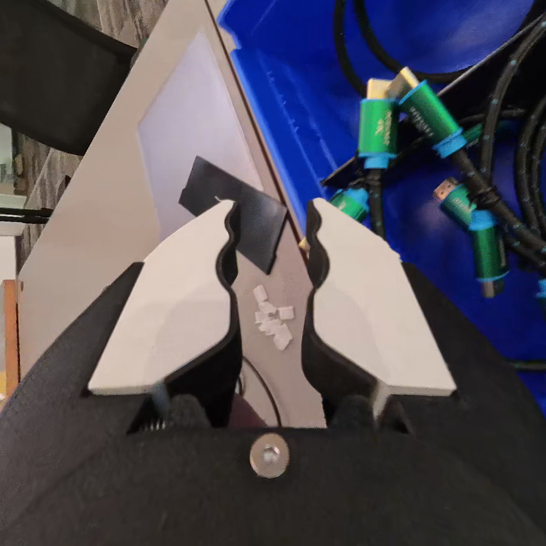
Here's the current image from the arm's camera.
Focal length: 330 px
The camera is separated from the blue bin at <288, 77> by 22.6 centimetres.
The blue bin at <288, 77> lies at a distance from the spot at pixel <49, 324> of about 94.6 centimetres.
The estimated depth of the desk at <120, 161> from the camera is 59.1 centimetres.
The front-to-back separation from the spot at pixel <169, 467> back to the spot at pixel <287, 203> is 26.7 centimetres.
The additional distance from the camera to the spot at pixel <3, 177>, beyond the spot at pixel <49, 324>, is 339.6 centimetres.
From where the picture was taken, the spot at pixel <372, 406> is about 6.6 centimetres away.
